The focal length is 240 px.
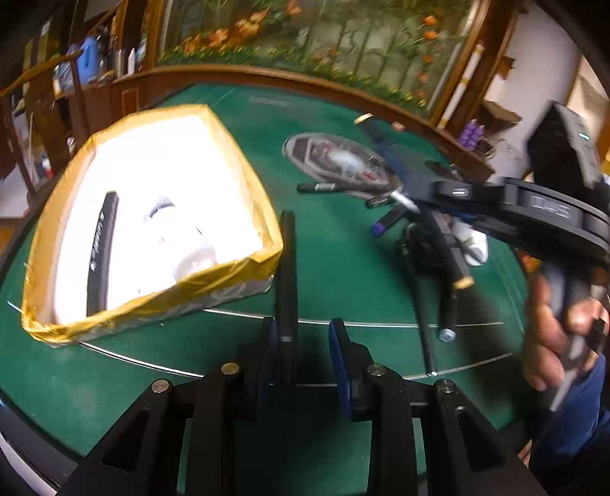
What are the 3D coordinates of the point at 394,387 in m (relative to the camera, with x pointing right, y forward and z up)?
(0.031, 0.067, -0.042)

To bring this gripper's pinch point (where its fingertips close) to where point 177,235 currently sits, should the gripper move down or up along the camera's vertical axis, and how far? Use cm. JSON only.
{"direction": "up", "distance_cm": 5.2}

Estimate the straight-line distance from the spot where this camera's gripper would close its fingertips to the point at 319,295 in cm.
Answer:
4.9

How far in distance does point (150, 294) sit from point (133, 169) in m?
0.195

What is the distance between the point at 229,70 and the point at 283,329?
4.443 feet

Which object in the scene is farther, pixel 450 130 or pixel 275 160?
pixel 450 130

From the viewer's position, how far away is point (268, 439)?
10.6 centimetres

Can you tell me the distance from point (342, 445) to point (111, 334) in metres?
0.166

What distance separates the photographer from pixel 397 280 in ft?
0.679

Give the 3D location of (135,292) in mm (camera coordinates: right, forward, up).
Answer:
(-113, 130, -20)

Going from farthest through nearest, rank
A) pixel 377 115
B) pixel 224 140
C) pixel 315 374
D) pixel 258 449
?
pixel 377 115, pixel 224 140, pixel 315 374, pixel 258 449

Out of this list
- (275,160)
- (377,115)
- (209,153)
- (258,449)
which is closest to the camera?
(258,449)

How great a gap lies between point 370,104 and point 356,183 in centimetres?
116.7

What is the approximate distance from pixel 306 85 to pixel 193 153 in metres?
1.145

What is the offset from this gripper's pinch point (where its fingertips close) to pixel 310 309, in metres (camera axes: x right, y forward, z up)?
(0.007, 0.036, 0.002)

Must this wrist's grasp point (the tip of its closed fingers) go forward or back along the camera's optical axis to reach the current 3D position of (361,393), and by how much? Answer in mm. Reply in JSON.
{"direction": "back", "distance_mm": 62}

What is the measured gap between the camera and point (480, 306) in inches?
8.64

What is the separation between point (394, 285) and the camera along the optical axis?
0.202 m

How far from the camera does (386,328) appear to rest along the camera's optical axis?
0.172m

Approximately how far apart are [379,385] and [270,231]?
10.1 centimetres

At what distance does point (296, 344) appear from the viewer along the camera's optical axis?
143 millimetres

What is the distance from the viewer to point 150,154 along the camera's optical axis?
0.722 feet

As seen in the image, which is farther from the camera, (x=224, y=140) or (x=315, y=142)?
(x=315, y=142)

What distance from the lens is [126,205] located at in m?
0.171

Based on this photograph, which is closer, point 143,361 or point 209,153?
point 143,361

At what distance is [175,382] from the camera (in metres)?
0.112

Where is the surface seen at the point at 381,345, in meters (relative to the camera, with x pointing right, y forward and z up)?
(0.060, 0.162, -0.062)
